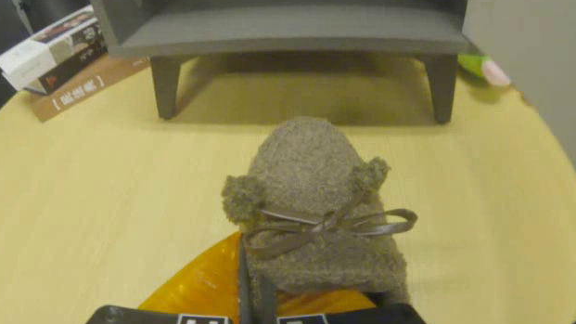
**Question:** Estimate the camera's range to the grey shoe cabinet at pixel column 288, row 25.
**Answer:** 9.5 inches.

**Question:** Estimate the camera's range to the wooden table at pixel column 66, row 215.
**Answer:** 10.2 inches.

**Question:** Estimate the camera's range to pixel column 83, row 296.
**Answer:** 7.7 inches.

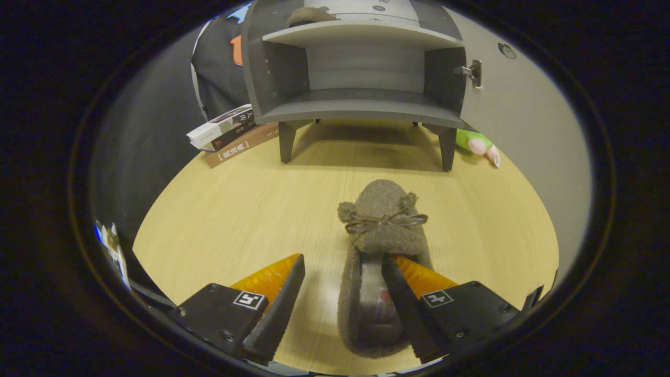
**Question:** Estimate the camera's range to pixel column 249, row 209.
**Answer:** 10.3 inches.

**Question:** Estimate the camera's range to the grey shoe cabinet at pixel column 361, row 108.
**Answer:** 8.6 inches.

**Question:** Estimate the camera's range to pixel column 350, row 103.
**Answer:** 9.5 inches.

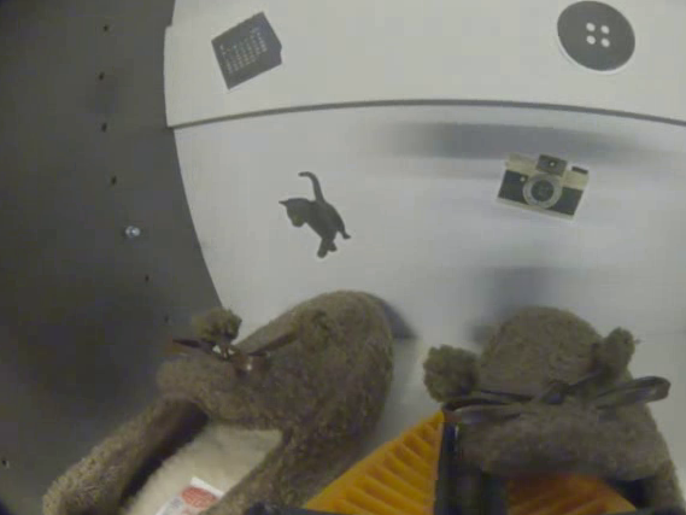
**Question:** Estimate the camera's range to pixel column 322, row 47.
**Answer:** 6.6 inches.

**Question:** Estimate the camera's range to the shelf at pixel column 474, row 83.
**Answer:** 6.2 inches.

**Question:** Estimate the camera's range to the black cat at pixel column 317, row 212.
**Answer:** 8.6 inches.

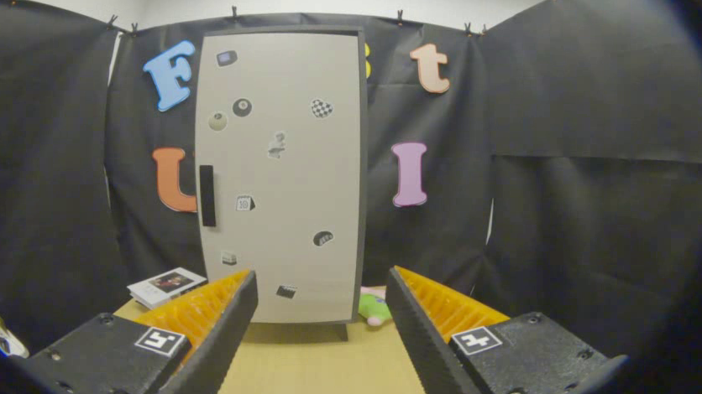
**Question:** Estimate the camera's range to pixel column 511, row 289.
**Answer:** 42.1 inches.

**Question:** Estimate the camera's range to pixel column 416, row 139.
**Answer:** 48.3 inches.

**Question:** Estimate the camera's range to the green-and-pink soft toy at pixel column 374, row 308.
**Answer:** 31.6 inches.

